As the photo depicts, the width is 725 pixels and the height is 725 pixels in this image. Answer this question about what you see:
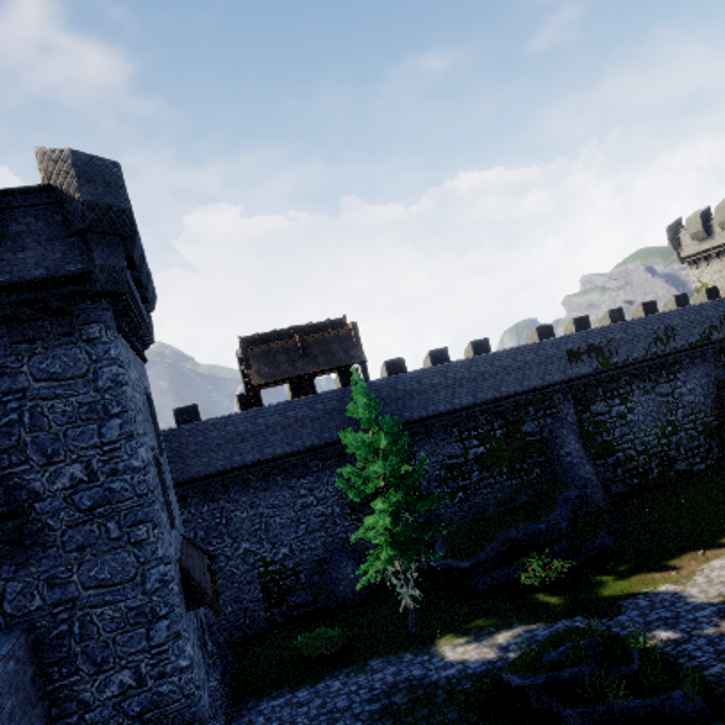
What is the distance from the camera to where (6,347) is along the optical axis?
13248 millimetres

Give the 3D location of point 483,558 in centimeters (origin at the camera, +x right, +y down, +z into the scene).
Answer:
(537, 876, 2501)

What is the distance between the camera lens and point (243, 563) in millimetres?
27635

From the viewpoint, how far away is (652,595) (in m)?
20.8

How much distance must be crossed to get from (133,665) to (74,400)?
637 centimetres

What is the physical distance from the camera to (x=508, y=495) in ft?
92.6

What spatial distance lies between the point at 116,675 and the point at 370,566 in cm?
1093

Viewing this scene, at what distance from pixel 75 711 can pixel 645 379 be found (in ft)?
110

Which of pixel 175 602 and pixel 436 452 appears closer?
pixel 175 602

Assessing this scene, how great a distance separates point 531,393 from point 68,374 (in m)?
25.4

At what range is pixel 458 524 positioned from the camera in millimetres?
30994

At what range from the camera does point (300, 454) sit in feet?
93.9

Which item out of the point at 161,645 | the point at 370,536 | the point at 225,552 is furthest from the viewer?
the point at 225,552

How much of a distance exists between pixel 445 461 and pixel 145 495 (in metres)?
20.1

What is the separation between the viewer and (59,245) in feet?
43.8

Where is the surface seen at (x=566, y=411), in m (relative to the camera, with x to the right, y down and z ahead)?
(12.17, 3.02, 33.69)

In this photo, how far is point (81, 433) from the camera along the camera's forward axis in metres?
13.5

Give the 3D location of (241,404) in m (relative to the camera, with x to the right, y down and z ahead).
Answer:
(-6.74, 2.46, 32.12)

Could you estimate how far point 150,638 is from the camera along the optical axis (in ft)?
44.0

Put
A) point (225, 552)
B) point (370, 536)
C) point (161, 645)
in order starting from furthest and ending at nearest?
point (225, 552), point (370, 536), point (161, 645)

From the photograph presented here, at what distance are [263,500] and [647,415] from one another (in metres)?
24.0

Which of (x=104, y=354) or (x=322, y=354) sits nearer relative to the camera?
(x=104, y=354)

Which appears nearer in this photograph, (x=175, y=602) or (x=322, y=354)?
(x=175, y=602)
